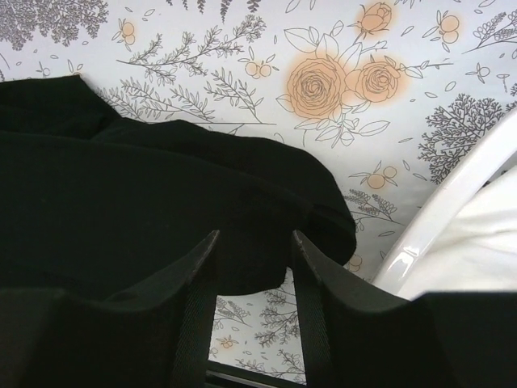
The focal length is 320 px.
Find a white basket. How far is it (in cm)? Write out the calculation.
Pixel: (440, 206)
Opposite edges: (436, 188), (460, 208)
Size in the image = √((460 − 436)² + (208 − 188)²) = 31 px
Physical size ≈ 1.3 cm
Depth = focal length × physical size ÷ size in the image = 320 × 1.3 ÷ 31 = 13.4 cm
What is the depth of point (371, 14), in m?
0.204
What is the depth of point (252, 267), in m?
0.229
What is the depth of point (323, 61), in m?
0.215
